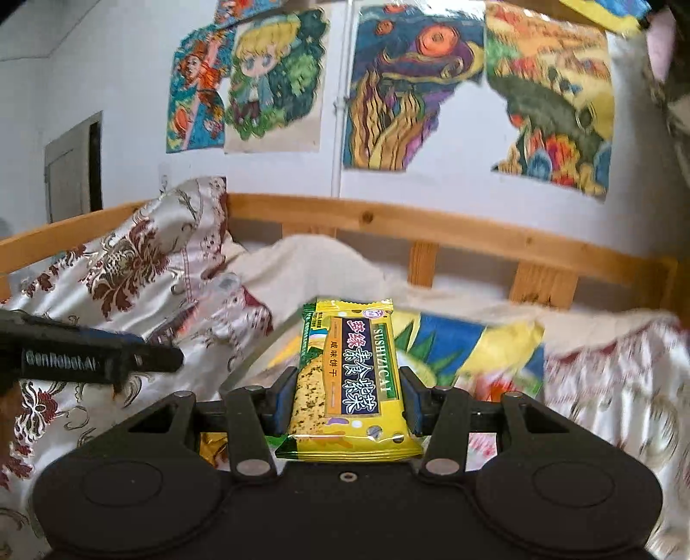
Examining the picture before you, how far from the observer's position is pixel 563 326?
0.409 m

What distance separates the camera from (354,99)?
1.788 feet

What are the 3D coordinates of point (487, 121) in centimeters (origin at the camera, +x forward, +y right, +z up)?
(47.9, 24.8, 31.5)

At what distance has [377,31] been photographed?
18.67 inches

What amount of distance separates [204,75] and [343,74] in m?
0.404

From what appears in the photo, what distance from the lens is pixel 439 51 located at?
1.492ft

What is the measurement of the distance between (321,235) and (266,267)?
11.5cm

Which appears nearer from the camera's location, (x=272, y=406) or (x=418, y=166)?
(x=272, y=406)

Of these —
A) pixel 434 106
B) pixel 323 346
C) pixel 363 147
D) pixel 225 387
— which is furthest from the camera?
pixel 363 147

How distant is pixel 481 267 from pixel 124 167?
112.5 centimetres

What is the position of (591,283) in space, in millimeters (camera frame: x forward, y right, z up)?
(453, 429, 24)

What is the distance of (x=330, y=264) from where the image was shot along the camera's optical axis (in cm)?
54.0

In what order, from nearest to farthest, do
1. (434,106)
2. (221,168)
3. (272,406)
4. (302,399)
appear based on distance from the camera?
(272,406) → (302,399) → (434,106) → (221,168)

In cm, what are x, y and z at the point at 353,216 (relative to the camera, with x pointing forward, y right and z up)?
(56.6, 0.8, 14.4)

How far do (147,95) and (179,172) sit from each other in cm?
33.4

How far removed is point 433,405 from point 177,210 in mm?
532

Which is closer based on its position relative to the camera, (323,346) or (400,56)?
(323,346)

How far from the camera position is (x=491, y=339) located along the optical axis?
0.424 m

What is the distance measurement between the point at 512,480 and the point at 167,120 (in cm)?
102.3

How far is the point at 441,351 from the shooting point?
43.2 centimetres

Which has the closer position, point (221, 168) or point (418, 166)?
point (418, 166)

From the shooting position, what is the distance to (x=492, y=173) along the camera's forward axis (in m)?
0.510

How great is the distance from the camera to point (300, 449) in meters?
0.103
